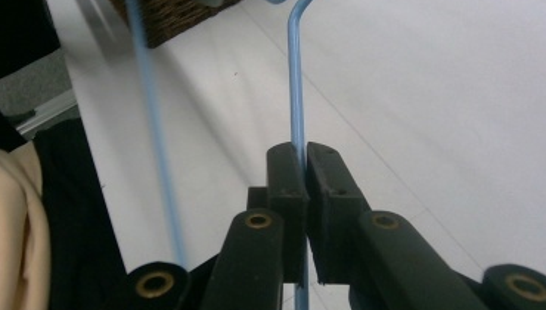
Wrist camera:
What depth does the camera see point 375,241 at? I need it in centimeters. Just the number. 7
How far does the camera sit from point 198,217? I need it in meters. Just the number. 0.24
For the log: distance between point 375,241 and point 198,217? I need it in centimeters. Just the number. 19
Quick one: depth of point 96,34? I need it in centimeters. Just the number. 37
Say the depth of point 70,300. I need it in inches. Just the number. 11
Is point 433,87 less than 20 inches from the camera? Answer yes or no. yes
